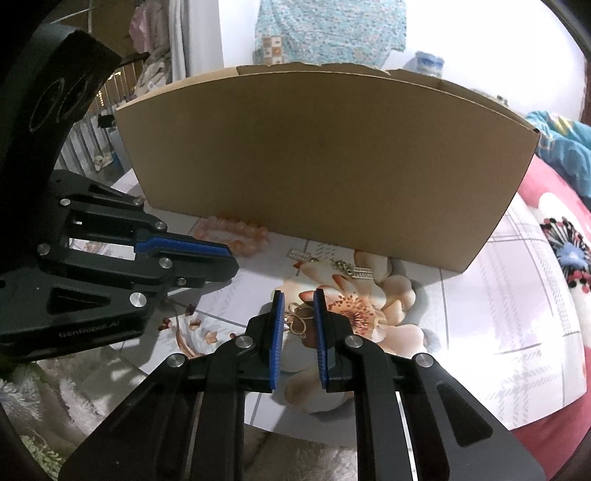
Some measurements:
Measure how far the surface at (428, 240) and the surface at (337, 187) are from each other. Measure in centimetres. 6.6 centimetres
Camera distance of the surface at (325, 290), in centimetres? 13.4 centimetres
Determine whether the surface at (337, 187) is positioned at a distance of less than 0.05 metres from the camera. no
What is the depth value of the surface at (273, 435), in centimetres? 7.9 centimetres
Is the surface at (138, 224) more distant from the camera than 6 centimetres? yes
